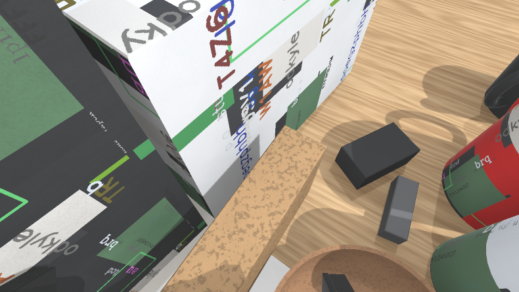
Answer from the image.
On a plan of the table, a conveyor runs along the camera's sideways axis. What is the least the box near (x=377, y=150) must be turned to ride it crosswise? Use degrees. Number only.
64
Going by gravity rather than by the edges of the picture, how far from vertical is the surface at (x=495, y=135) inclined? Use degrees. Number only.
0
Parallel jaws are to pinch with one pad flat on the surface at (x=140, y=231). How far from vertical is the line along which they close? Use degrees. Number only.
90
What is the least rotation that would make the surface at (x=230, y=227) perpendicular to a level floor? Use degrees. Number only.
90
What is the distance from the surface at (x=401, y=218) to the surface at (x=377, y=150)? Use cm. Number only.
6.1
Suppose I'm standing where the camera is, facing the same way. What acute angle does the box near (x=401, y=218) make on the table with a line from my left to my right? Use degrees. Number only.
64
